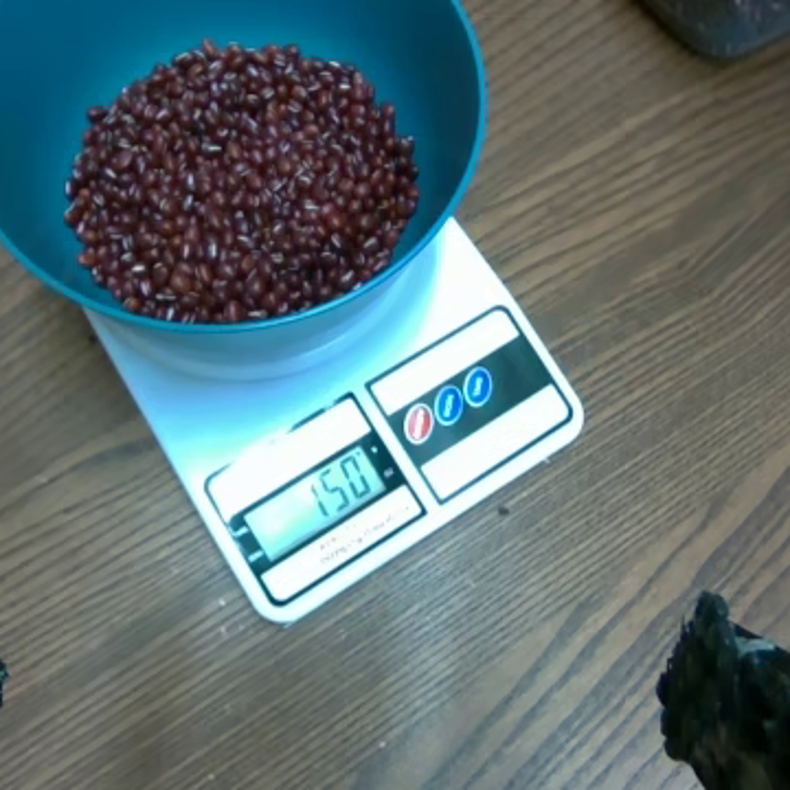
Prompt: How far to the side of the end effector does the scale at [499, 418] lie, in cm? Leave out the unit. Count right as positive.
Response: 6.1

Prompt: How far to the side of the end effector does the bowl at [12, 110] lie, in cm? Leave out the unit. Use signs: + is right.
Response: -11.5

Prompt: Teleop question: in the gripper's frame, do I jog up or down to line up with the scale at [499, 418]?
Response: down

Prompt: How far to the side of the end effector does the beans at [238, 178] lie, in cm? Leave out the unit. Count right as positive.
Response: -4.1

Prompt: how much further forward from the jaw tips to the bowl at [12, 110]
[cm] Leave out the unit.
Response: 19.0

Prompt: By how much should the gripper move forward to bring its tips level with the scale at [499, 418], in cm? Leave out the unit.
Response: 18.2

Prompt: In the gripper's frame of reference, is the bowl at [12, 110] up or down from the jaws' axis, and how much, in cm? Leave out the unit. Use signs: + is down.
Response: -5.4

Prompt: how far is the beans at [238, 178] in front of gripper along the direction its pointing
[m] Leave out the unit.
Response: 0.208

